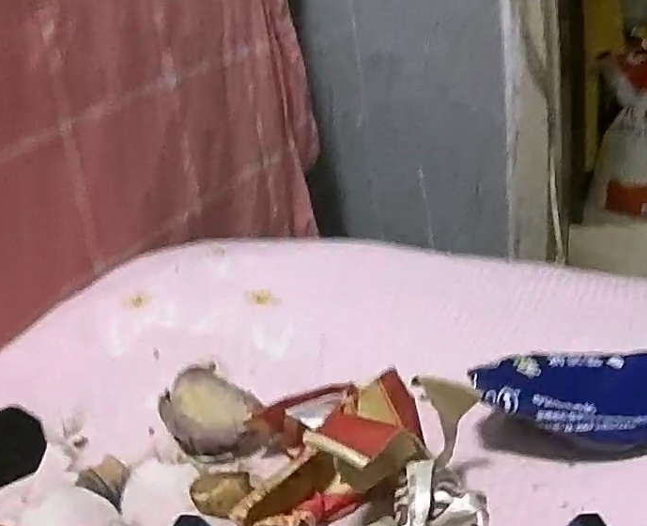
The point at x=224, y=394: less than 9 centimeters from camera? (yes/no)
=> no
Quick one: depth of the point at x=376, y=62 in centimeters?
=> approximately 60.3 centimeters
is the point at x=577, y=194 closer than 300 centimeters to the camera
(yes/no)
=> yes
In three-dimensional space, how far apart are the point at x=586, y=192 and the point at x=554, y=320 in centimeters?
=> approximately 132.8 centimeters
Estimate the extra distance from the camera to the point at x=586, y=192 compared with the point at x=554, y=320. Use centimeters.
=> approximately 117.1 centimeters
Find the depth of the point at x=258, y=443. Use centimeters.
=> approximately 19.0 centimeters
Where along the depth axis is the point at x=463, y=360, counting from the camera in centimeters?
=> approximately 21.7 centimeters
